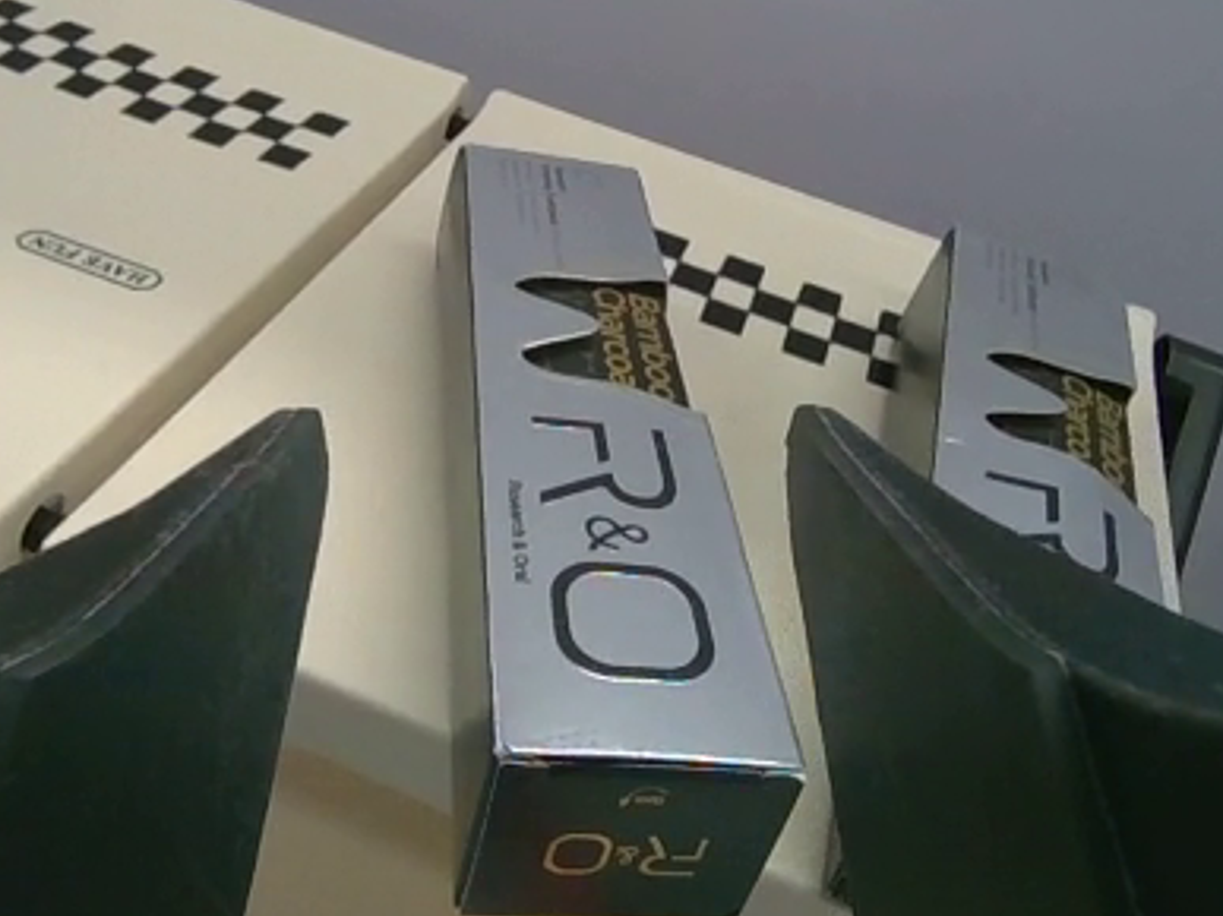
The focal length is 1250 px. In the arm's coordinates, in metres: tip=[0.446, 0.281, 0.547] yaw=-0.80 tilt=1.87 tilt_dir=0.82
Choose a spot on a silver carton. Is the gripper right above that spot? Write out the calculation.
Silver carton: at (620, 753)
Going straight down, the gripper lands at: (491, 713)
Gap right in the image ~ 0.019 m
Gap up in the image ~ -0.003 m
Image right, in the arm's axes = (cos(yaw), sin(yaw)) = (cos(-0.80), sin(-0.80)) = (0.697, -0.717)
Image up, in the arm's axes = (-sin(yaw), cos(yaw)) = (0.717, 0.697)
Move = gap right * image right + gap up * image up = 0.019 * (0.697, -0.717) + (-0.003) * (0.717, 0.697) = (0.011, -0.016) m
New position = tip + move = (0.446, 0.281) + (0.011, -0.016) = (0.457, 0.265) m
Length of the move = sqrt(0.011**2 + (-0.016)**2) = 0.019 m
Lined up (within 0.02 m)? 0.019 < 0.02, so yes
